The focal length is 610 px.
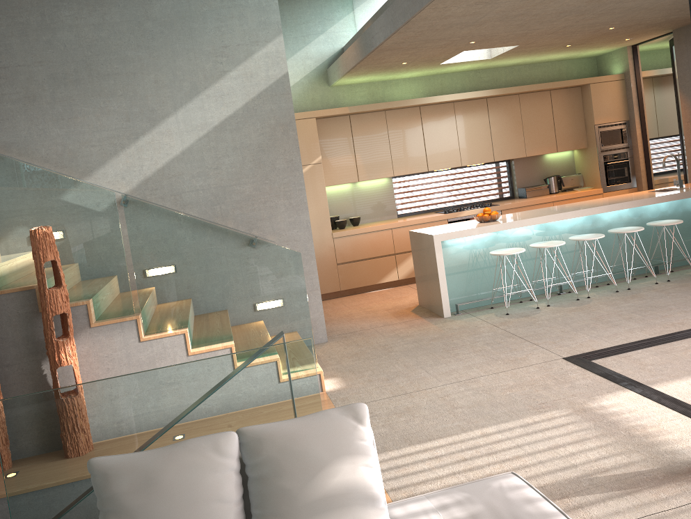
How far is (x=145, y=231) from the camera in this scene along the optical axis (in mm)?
4616

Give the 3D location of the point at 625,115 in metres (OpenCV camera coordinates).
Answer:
(4.24, -2.18, 9.19)

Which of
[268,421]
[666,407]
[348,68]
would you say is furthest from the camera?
[348,68]

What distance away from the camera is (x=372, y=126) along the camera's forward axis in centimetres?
858

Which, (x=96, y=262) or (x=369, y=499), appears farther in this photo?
(x=96, y=262)

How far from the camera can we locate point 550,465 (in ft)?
11.0

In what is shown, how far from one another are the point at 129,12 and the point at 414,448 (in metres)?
4.61

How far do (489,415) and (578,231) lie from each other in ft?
12.3

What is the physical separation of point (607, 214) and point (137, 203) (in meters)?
5.30

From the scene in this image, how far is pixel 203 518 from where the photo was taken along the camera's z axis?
2.04 m

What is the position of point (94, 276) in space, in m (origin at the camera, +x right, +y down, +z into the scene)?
(-1.86, 0.12, 4.57)

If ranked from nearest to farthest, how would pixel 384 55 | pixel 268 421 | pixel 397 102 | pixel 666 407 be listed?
1. pixel 268 421
2. pixel 666 407
3. pixel 384 55
4. pixel 397 102

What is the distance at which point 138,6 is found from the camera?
5.64 metres

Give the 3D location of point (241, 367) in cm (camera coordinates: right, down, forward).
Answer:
(-45, 47, 274)

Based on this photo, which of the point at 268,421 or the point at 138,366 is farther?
the point at 138,366

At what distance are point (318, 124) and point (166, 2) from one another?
308 centimetres

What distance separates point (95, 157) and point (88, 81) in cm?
72

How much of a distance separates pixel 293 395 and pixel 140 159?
3790 mm

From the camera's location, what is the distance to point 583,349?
507 cm

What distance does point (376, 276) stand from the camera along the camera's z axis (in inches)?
338

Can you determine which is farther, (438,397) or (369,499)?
(438,397)

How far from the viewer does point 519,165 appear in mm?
9557

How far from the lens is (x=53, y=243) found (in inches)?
168
